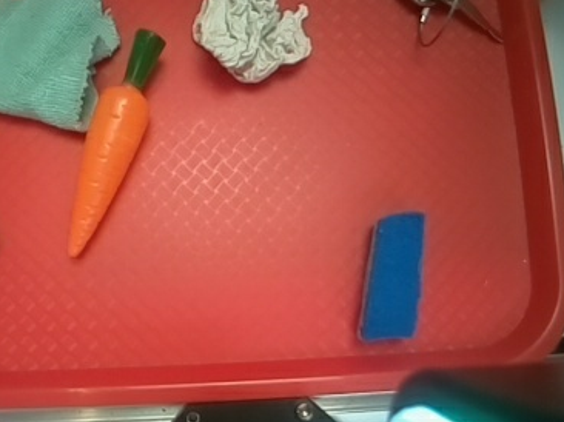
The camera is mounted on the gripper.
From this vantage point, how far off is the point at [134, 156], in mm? Somewhere near 295 millimetres.
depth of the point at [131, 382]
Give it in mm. The depth is 263 millimetres.
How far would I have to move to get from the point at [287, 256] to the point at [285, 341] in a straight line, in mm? 49 millimetres or so.
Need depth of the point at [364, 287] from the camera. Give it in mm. The camera is 303 millimetres from the point at [364, 287].
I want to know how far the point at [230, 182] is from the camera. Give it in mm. Maybe 302 millimetres.
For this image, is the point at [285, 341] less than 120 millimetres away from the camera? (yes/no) No
